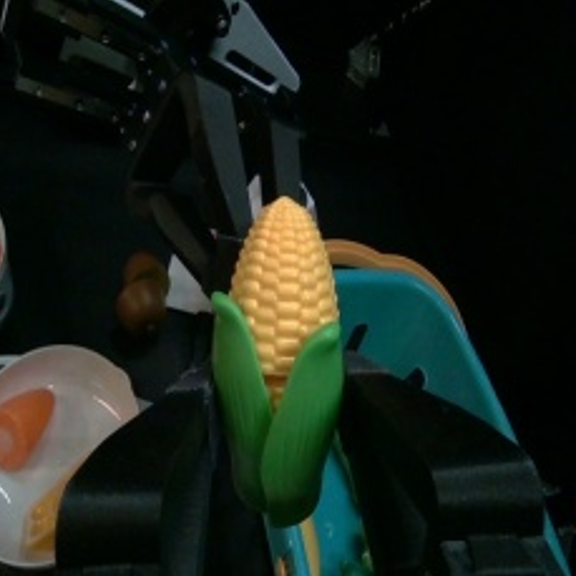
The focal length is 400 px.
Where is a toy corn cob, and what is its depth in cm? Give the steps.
Pixel: (277, 350)
Opposite edges: (214, 363), (340, 359)
Size in pixels = sqrt((340 - 214)^2 + (363 - 359)^2) = 126 px
True size: about 3.4 cm
Distance = focal length * true size / size in pixels = 400 * 3.4 / 126 = 10.8 cm
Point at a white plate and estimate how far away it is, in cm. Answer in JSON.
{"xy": [94, 396], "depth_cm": 31.4}
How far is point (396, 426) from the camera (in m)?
0.088
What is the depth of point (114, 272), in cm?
41.6
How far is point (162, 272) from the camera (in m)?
0.385
